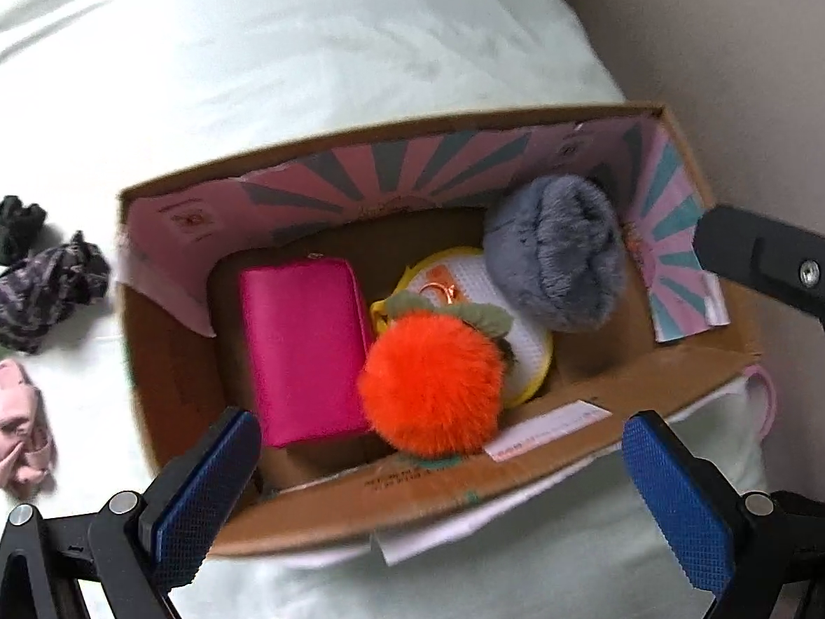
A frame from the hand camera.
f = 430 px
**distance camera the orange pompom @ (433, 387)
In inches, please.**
About 8 inches.

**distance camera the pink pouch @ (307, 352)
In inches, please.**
About 9 inches.

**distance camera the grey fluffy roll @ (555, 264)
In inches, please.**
About 9 inches.

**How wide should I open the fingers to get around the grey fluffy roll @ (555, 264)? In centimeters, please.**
About 9 centimeters.

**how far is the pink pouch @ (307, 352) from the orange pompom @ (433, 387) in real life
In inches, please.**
About 3 inches.

